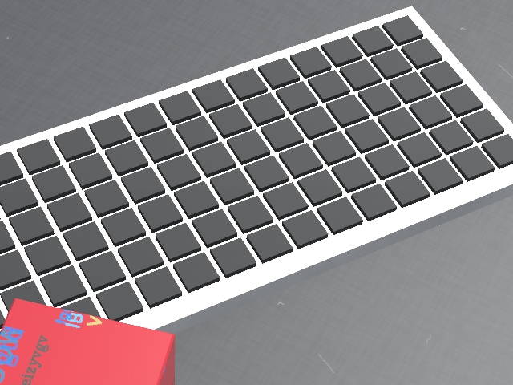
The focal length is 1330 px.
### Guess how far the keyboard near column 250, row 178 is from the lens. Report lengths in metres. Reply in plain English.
Relative to the camera, the keyboard near column 250, row 178 sits at a depth of 0.644 m.

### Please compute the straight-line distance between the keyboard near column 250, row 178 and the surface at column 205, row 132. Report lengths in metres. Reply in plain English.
The distance of the keyboard near column 250, row 178 from the surface at column 205, row 132 is about 0.035 m.

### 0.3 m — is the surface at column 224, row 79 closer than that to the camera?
no

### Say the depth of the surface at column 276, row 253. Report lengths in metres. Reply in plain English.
The camera is separated from the surface at column 276, row 253 by 0.612 m.

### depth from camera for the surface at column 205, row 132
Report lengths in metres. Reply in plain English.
The distance from the camera to the surface at column 205, row 132 is 0.657 m.

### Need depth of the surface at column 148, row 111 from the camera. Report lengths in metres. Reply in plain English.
The distance from the camera to the surface at column 148, row 111 is 0.664 m.

